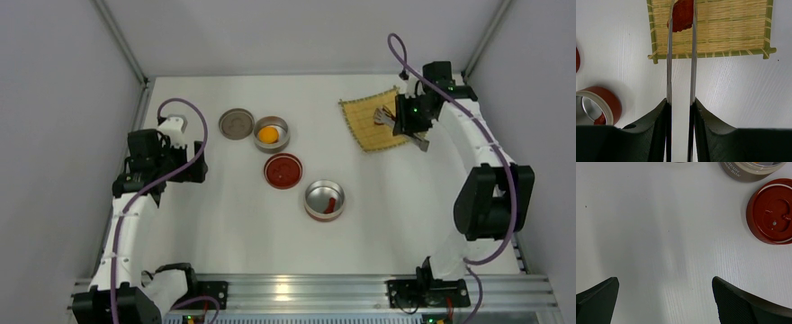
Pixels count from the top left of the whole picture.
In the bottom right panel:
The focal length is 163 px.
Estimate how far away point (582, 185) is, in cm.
28.7
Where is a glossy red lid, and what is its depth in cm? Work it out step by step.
Position in the image: (773, 211)
Endpoints: (770, 181), (770, 243)
Apparent size = 243 − 181 = 62 px
Actual size ≈ 11.1 cm
Depth = focal length × actual size ÷ apparent size = 163 × 11.1 ÷ 62 = 29.2 cm
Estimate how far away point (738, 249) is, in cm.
30.1
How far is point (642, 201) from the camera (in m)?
0.292
